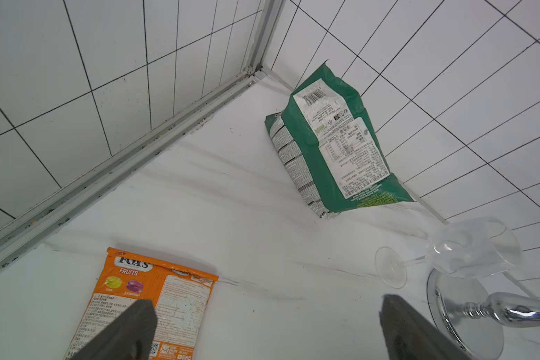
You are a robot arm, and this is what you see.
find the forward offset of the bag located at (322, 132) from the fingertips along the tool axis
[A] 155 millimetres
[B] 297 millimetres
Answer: [B]
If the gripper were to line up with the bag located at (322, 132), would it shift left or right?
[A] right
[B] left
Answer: [A]
